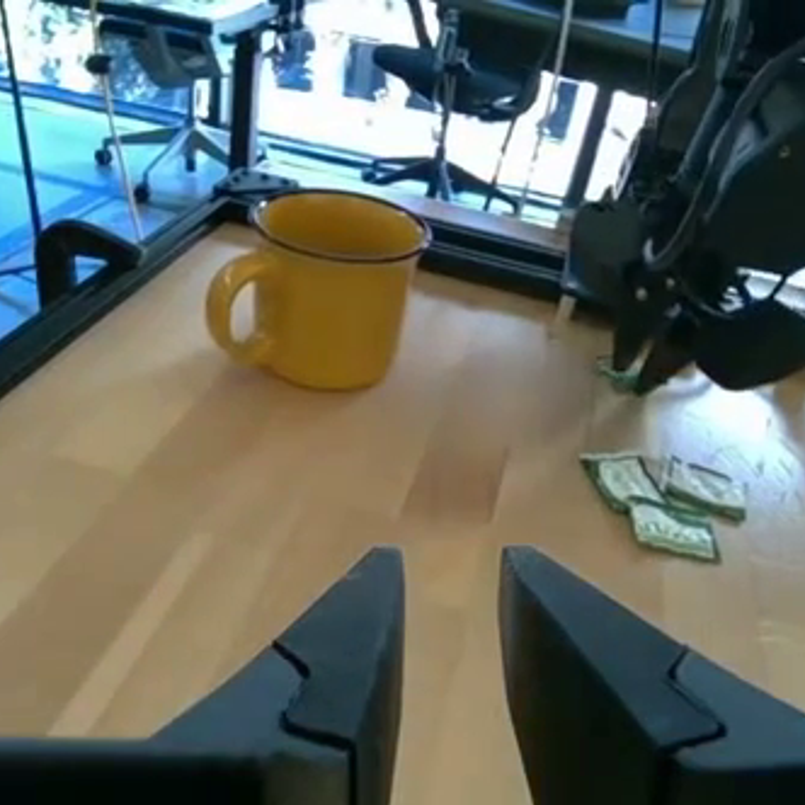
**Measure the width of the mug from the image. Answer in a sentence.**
The mug measures 0.107 m across.

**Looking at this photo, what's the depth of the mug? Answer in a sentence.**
Judging by eye, the mug is 0.452 m from the camera.

